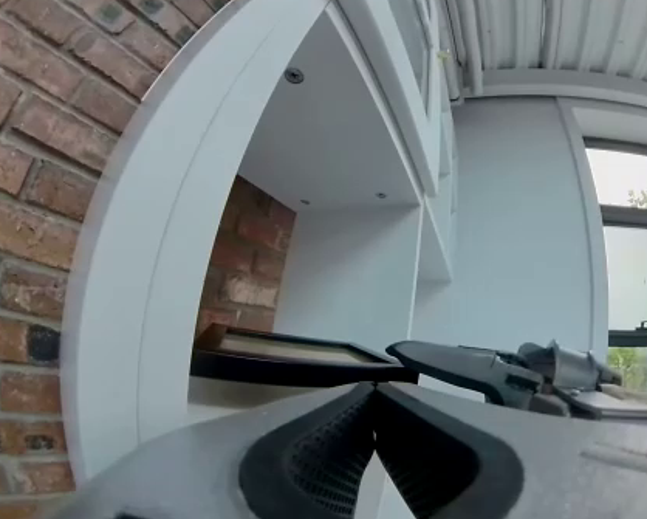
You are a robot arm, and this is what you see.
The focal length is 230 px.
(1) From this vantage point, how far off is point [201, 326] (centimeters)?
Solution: 36.5 cm
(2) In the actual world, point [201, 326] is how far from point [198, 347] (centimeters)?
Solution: 28.2 cm
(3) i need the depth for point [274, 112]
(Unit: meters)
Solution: 0.196 m
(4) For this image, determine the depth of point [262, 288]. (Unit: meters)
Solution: 0.469 m
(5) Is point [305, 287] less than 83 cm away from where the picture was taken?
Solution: yes
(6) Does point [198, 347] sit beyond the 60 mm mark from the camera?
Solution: yes
